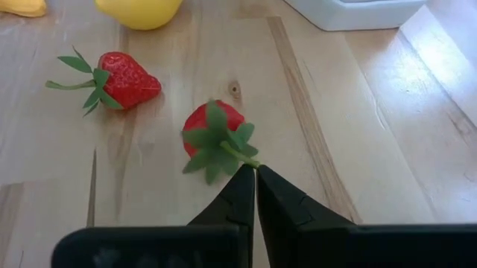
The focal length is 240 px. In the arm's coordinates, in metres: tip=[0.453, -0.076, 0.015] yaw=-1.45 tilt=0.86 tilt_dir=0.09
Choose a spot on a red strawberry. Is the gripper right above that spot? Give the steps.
Red strawberry: pixel (211, 127)
Spot straight below the gripper: (255, 188)
Offset right in the image ~ -0.024 m
Offset up in the image ~ 0.021 m
Image right, in the arm's axes = (cos(yaw), sin(yaw)) = (cos(-1.45), sin(-1.45)) = (0.121, -0.993)
Image up, in the arm's axes = (-sin(yaw), cos(yaw)) = (0.993, 0.121)
Move = offset right * image right + offset up * image up = -0.024 * (0.121, -0.993) + 0.021 * (0.993, 0.121) = (0.018, 0.026) m
New position = tip + move = (0.453, -0.076) + (0.018, 0.026) = (0.471, -0.050) m
Distance to move = sqrt(0.018**2 + 0.026**2) = 0.032 m
Lined up (within 0.02 m)? 0.032 >= 0.02, so no
